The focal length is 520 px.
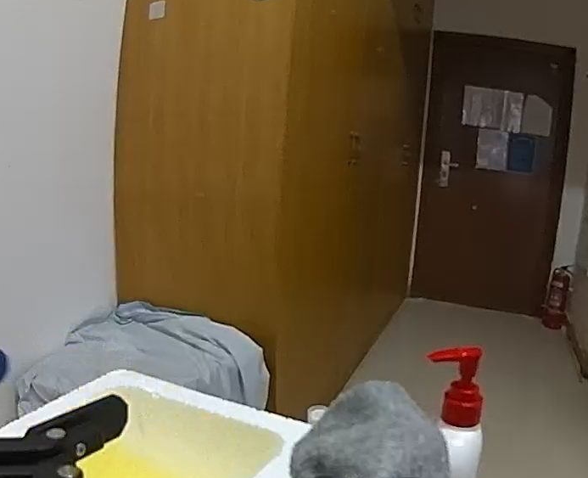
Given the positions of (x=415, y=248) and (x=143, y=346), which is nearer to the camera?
(x=143, y=346)

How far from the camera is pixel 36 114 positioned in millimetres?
1288

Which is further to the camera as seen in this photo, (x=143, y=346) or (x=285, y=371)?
(x=285, y=371)

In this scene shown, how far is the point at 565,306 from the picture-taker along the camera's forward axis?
10.827ft

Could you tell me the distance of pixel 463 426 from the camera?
31.9 centimetres

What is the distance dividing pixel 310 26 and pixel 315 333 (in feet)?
3.469

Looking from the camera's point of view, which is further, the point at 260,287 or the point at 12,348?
the point at 260,287

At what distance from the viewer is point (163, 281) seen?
1.624 meters

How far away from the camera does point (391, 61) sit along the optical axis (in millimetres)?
2509

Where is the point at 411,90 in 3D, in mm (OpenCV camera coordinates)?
(697, -956, 3135)

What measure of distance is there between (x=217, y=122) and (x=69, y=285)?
0.644 m

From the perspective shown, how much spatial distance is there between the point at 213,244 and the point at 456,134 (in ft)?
8.730

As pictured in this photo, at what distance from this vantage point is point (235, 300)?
1536 mm

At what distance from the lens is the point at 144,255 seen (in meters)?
1.637

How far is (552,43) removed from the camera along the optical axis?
3298 millimetres

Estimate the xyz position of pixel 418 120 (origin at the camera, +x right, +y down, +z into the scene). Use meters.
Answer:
(0.840, -0.851, 3.528)

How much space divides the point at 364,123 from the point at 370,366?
1231mm

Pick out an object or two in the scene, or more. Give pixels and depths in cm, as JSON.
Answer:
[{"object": "foam box", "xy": [262, 435], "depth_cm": 29.3}, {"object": "grey sock", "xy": [372, 444], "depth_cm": 12.1}]
